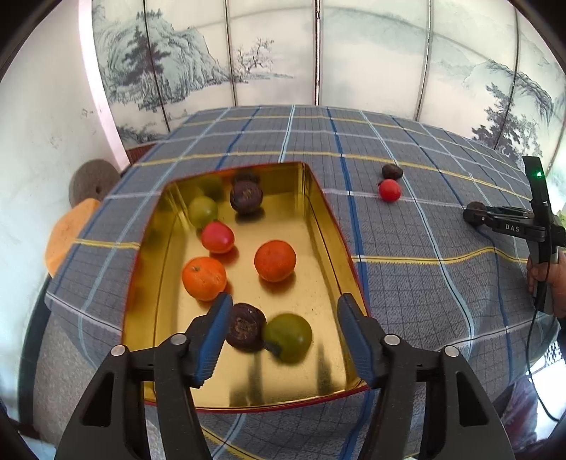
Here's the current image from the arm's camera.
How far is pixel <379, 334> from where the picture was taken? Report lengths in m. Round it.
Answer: 0.08 meters
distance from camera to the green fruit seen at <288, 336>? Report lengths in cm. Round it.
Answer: 14 centimeters
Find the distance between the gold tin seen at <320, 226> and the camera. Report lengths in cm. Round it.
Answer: 23 centimeters
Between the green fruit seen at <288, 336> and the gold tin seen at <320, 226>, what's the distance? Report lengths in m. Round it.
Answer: 0.12 meters
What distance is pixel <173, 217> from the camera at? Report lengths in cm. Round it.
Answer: 25 centimeters
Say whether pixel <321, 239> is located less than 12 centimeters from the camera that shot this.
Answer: no
